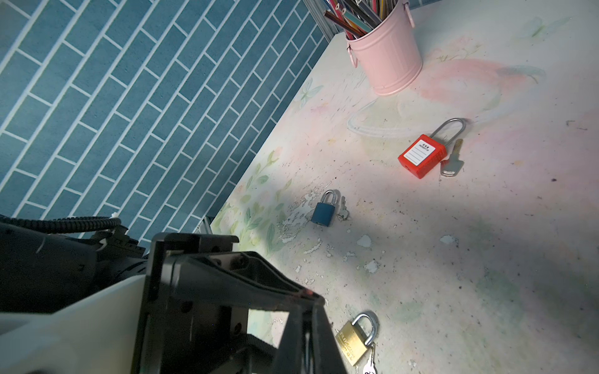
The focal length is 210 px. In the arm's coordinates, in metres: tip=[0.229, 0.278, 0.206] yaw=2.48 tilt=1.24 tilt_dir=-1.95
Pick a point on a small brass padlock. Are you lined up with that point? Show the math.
Small brass padlock: pixel (354, 347)
Spot straight below the gripper: (423, 347)
Offset right in the image ~ -0.072 m
Offset up in the image ~ 0.003 m
Image right, in the arm's axes = (cos(yaw), sin(yaw)) = (cos(2.48), sin(2.48)) = (-0.789, 0.614)
Image up, in the arm's axes = (-sin(yaw), cos(yaw)) = (-0.614, -0.789)
Move = offset right * image right + offset up * image up = -0.072 * (-0.789, 0.614) + 0.003 * (-0.614, -0.789) = (0.055, -0.047) m
New position = tip + move = (0.229, 0.278) + (0.055, -0.047) = (0.284, 0.231) m
Length of the move = sqrt(0.055**2 + (-0.047)**2) = 0.072 m
Lined up (within 0.02 m)? 0.072 >= 0.02, so no
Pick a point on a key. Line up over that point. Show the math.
Key: pixel (371, 361)
Spot straight below the gripper: (423, 347)
Offset right in the image ~ -0.059 m
Offset up in the image ~ -0.009 m
Image right, in the arm's axes = (cos(yaw), sin(yaw)) = (cos(2.48), sin(2.48)) = (-0.789, 0.614)
Image up, in the arm's axes = (-sin(yaw), cos(yaw)) = (-0.614, -0.789)
Move = offset right * image right + offset up * image up = -0.059 * (-0.789, 0.614) + (-0.009) * (-0.614, -0.789) = (0.052, -0.029) m
New position = tip + move = (0.229, 0.278) + (0.052, -0.029) = (0.281, 0.249) m
Length of the move = sqrt(0.052**2 + (-0.029)**2) = 0.060 m
Already lined up (within 0.02 m)? 0.060 >= 0.02, so no
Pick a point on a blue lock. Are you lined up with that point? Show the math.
Blue lock: pixel (323, 213)
Spot straight below the gripper: (423, 347)
Offset right in the image ~ -0.096 m
Offset up in the image ~ 0.184 m
Image right, in the arm's axes = (cos(yaw), sin(yaw)) = (cos(2.48), sin(2.48)) = (-0.789, 0.614)
Image up, in the arm's axes = (-sin(yaw), cos(yaw)) = (-0.614, -0.789)
Move = offset right * image right + offset up * image up = -0.096 * (-0.789, 0.614) + 0.184 * (-0.614, -0.789) = (-0.037, -0.204) m
New position = tip + move = (0.229, 0.278) + (-0.037, -0.204) = (0.192, 0.074) m
Length of the move = sqrt((-0.037)**2 + (-0.204)**2) = 0.207 m
Lined up (within 0.02 m)? 0.207 >= 0.02, so no
